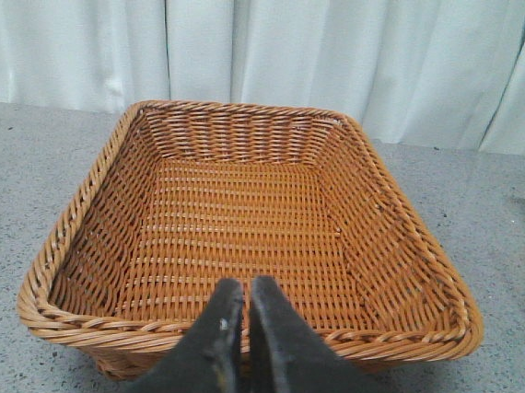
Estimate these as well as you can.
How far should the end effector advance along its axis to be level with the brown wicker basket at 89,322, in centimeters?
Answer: approx. 8.1 cm
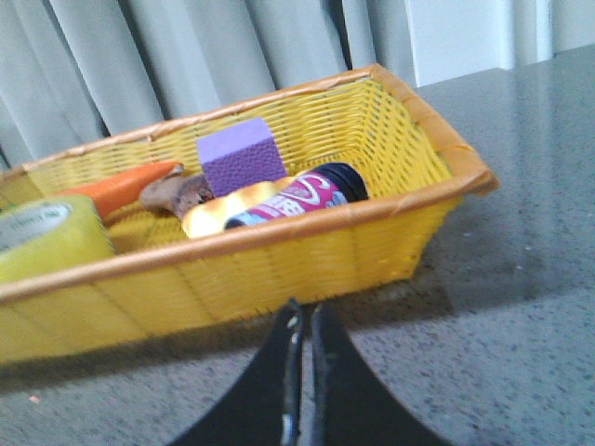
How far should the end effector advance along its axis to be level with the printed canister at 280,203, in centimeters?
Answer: approx. 13.7 cm
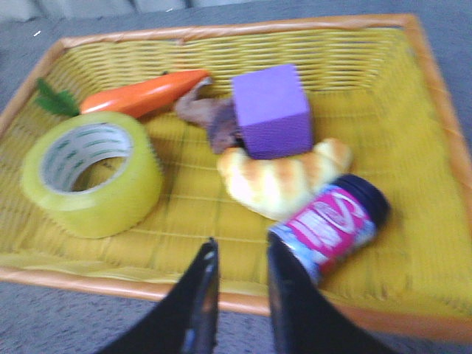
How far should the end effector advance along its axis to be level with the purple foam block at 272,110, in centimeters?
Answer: approx. 20.3 cm
